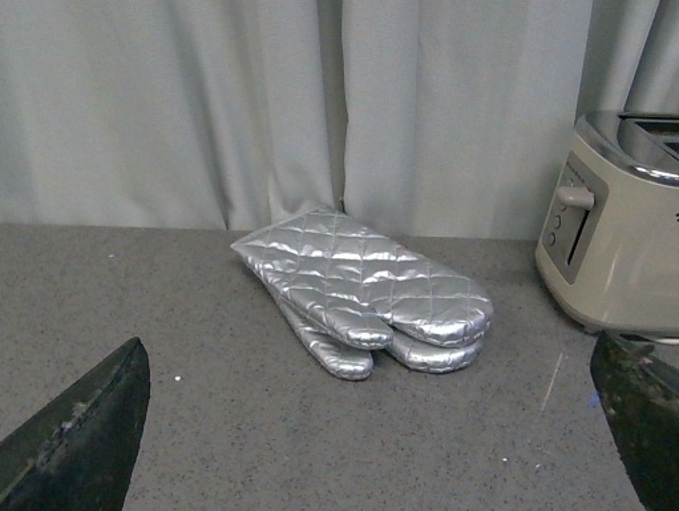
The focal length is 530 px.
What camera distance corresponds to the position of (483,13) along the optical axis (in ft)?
1.816

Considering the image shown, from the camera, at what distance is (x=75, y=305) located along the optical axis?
545mm

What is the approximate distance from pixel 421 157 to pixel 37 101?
1.499 feet

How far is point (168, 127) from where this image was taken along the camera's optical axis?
0.612 metres

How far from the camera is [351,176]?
0.639 meters

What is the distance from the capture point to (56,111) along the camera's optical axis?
23.81 inches

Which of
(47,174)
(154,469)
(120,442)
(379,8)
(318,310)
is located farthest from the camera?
(47,174)

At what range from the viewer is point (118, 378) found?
0.083 m

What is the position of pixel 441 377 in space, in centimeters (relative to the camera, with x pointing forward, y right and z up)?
(49.0, 9.3, -11.1)

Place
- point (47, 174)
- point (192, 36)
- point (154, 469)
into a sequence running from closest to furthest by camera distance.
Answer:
point (154, 469)
point (192, 36)
point (47, 174)

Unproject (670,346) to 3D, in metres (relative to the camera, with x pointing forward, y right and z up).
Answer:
(0.542, 0.330, -0.091)

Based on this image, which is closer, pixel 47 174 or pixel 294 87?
pixel 294 87

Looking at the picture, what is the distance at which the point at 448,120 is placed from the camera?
0.618m

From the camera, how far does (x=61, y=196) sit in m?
0.666

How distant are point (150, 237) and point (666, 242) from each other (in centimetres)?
55.9

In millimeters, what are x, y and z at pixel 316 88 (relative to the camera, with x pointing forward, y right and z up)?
(587, -25, 185)

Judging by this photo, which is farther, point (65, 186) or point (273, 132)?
point (65, 186)

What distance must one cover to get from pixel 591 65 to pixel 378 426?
0.450 m

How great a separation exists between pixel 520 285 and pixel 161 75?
0.469 meters

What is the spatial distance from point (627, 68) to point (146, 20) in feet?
1.672

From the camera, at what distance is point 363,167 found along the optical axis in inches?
24.77

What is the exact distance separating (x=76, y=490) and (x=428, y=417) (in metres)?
0.406
